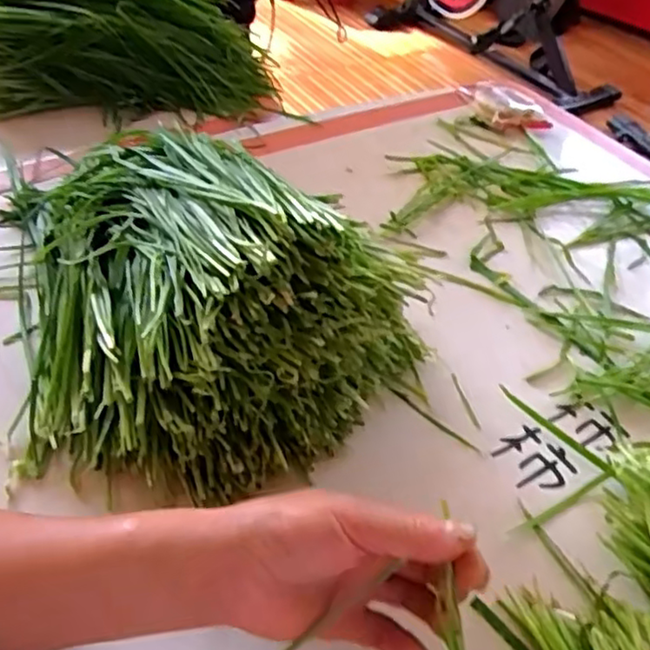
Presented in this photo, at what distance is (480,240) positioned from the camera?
0.608 meters

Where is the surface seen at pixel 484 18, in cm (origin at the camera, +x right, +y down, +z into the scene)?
(62.9, -121.4, 263.7)

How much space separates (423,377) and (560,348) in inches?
4.80

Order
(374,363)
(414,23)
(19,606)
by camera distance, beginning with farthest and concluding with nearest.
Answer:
(414,23)
(374,363)
(19,606)

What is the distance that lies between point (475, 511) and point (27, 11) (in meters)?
0.631

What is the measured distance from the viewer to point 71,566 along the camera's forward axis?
11.52 inches

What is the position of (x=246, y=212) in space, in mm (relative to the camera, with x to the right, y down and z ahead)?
(-46, -65, 377)

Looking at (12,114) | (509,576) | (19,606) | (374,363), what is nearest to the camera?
(19,606)

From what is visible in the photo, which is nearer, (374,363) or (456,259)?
(374,363)

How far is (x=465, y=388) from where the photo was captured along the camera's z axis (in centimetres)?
48.1

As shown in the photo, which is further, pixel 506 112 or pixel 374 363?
pixel 506 112

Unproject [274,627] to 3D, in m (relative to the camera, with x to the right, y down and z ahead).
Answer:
(-0.024, 0.141, 0.304)

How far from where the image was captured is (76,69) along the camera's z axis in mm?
663

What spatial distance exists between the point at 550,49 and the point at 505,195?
2.136 meters

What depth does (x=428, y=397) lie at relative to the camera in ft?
1.547

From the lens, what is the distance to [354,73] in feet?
7.651

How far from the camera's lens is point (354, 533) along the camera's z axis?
292mm

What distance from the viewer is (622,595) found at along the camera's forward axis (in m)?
0.371

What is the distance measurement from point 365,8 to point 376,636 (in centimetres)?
271.2

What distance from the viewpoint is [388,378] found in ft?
1.555

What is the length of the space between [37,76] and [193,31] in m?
0.179

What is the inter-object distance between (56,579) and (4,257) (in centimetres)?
30.9

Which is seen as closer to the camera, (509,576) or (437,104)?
(509,576)
